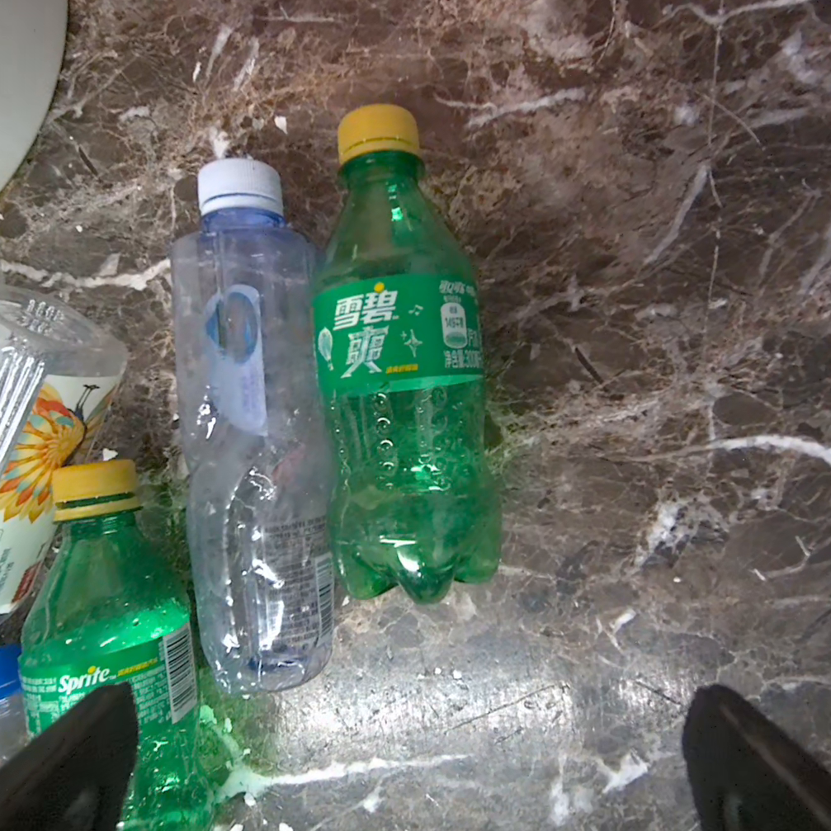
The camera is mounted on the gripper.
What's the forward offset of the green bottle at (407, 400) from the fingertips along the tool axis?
9.6 centimeters more.
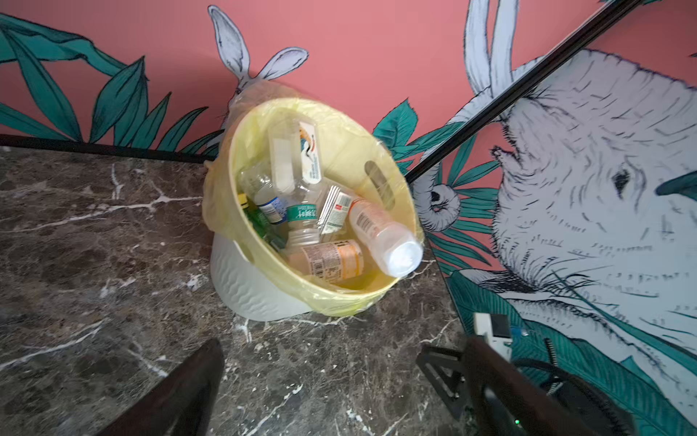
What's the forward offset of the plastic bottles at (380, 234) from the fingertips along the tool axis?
18.7 centimeters more.
